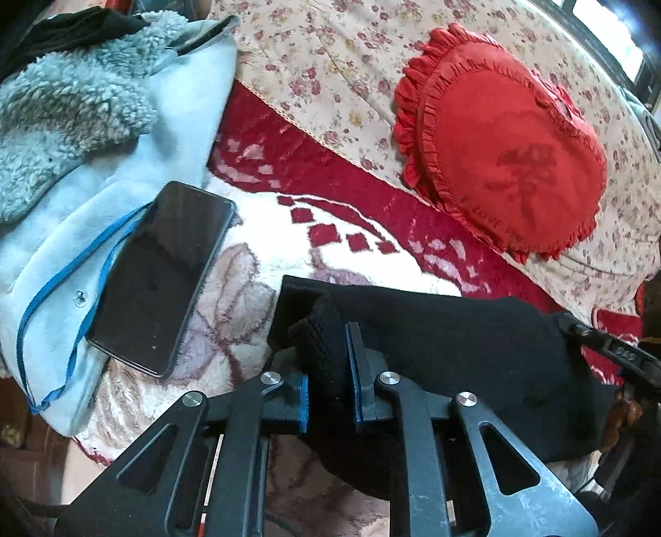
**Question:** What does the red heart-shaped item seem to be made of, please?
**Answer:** Fabric

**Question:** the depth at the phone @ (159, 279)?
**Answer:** Roughly 15.9 cm.

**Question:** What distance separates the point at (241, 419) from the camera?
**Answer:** It's roughly 6.2 cm from the lens.

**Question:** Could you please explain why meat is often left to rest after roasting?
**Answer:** Resting helps the meat keep its juices when it is sliced.

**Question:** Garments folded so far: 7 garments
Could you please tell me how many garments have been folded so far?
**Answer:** So far, 7 garments have been folded.

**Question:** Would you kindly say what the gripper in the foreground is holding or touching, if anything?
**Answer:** The gripper is touching a piece of black cloth.

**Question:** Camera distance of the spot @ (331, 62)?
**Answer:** Close to 33.9 cm.

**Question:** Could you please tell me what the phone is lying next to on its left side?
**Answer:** A light blue garment

